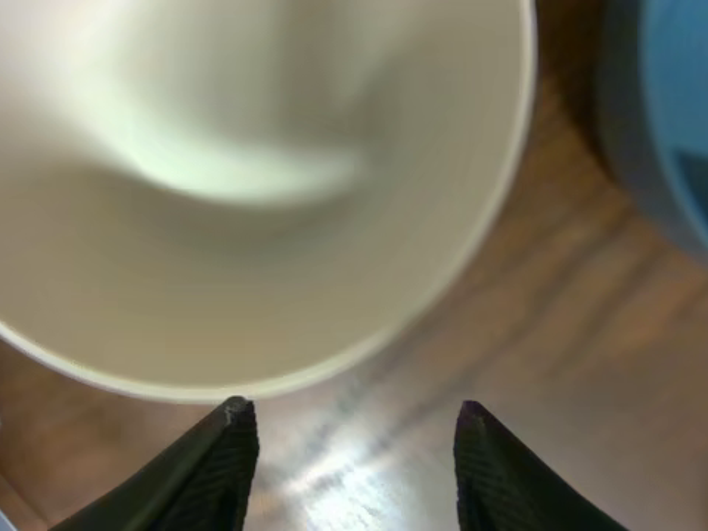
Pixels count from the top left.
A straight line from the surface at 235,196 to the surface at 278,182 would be 1.7 centimetres long.
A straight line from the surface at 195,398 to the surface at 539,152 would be 14.4 centimetres long.
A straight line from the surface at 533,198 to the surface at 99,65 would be 16.5 centimetres long.
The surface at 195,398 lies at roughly 12.6 centimetres from the camera.
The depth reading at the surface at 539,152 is 17.7 centimetres.
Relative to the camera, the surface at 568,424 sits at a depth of 19.1 centimetres.
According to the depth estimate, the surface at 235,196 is 18.1 centimetres from the camera.
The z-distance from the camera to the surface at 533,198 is 17.9 centimetres.
